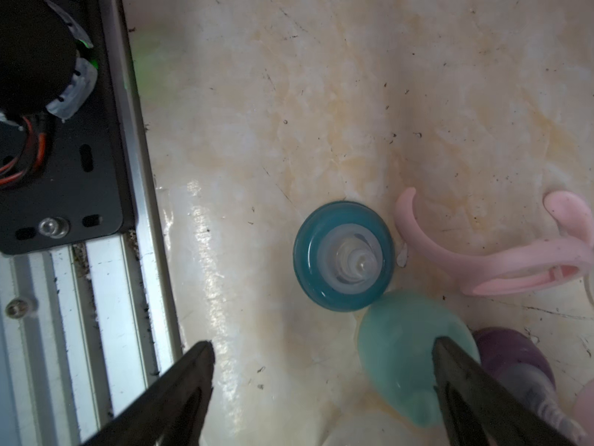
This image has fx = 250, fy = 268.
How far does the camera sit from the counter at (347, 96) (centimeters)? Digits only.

17.5

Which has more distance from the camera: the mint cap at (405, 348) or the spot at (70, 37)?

spot at (70, 37)

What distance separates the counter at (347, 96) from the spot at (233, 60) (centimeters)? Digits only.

8.2

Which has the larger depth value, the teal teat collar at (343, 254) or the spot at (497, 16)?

spot at (497, 16)

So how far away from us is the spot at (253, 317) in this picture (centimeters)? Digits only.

16.9

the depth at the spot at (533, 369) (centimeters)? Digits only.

14.5

